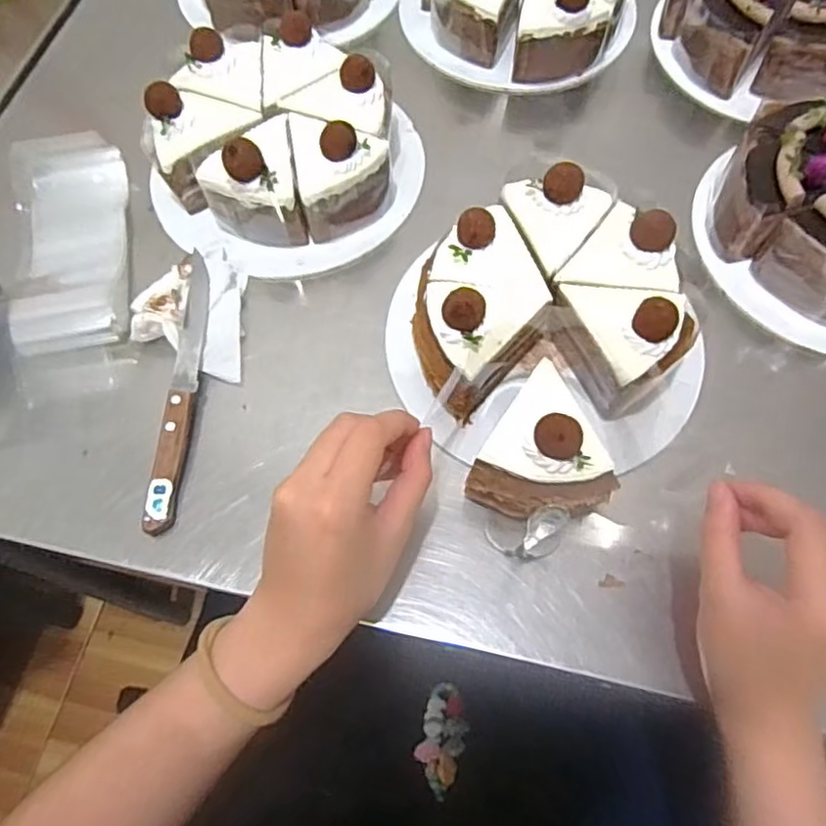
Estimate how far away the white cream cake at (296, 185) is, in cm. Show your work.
Edges: (145, 149), (424, 149)
True span ≈ 21.0 cm
Apparent span = 424 − 145 = 279 px
Focal length ≈ 650 px
Distance = focal length × true span ÷ apparent span = 650 × 21.0 ÷ 279 = 48.9 cm
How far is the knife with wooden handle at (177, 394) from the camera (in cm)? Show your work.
Edges: (205, 262), (154, 536)
True span ≈ 18.6 cm
Apparent span = √((205 − 154)² + (536 − 262)²) = 279 px
Distance = focal length × true span ÷ apparent span = 650 × 18.6 ÷ 279 = 43.3 cm
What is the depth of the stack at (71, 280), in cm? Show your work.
Edges: (96, 133), (4, 398)
True span ≈ 20.3 cm
Apparent span = √((96 − 4)² + (398 − 133)²) = 281 px
Distance = focal length × true span ÷ apparent span = 650 × 20.3 ÷ 281 = 47.0 cm
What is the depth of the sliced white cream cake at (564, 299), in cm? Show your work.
Edges: (567, 161), (569, 514)
True span ≈ 22.3 cm
Apparent span = √((569 − 567)² + (514 − 161)²) = 353 px
Distance = focal length × true span ÷ apparent span = 650 × 22.3 ÷ 353 = 41.1 cm
